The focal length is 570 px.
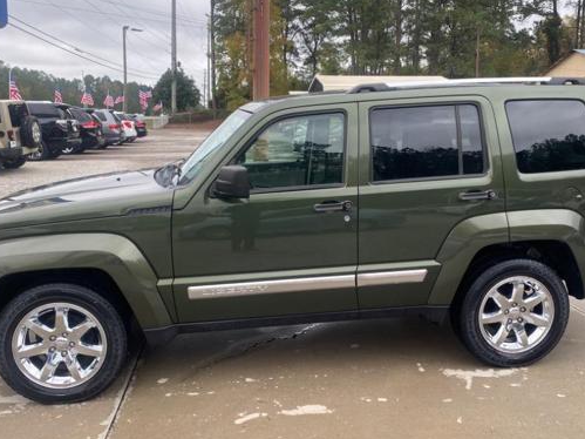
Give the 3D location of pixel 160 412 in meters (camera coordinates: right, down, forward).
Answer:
(-0.76, 1.10, 3.36)

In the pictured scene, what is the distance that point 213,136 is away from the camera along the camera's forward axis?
13.6 ft

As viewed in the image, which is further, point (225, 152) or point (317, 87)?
point (317, 87)

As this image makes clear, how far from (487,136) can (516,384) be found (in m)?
1.56

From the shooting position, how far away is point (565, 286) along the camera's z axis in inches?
153

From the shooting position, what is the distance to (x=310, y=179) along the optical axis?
353 centimetres

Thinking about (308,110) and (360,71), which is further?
(360,71)

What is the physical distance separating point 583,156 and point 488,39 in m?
52.9

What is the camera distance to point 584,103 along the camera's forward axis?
374 cm

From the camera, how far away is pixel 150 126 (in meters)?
54.7

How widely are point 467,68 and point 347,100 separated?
5178 cm

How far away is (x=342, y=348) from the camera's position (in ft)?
13.7

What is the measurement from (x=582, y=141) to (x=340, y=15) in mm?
53141

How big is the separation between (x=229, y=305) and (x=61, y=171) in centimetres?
1377

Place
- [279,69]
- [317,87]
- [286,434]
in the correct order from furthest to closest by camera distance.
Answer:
[279,69] > [317,87] > [286,434]

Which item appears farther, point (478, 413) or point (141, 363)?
point (141, 363)

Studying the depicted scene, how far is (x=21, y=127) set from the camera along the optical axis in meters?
14.7

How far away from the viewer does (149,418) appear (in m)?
3.30

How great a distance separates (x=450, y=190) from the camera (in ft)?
11.6

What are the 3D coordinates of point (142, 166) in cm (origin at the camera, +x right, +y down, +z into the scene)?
(-444, -159, 1710)

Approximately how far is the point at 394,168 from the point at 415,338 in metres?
1.46

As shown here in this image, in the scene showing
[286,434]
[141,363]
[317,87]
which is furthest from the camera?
[317,87]

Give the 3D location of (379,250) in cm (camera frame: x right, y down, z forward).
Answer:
(54, 19, 356)
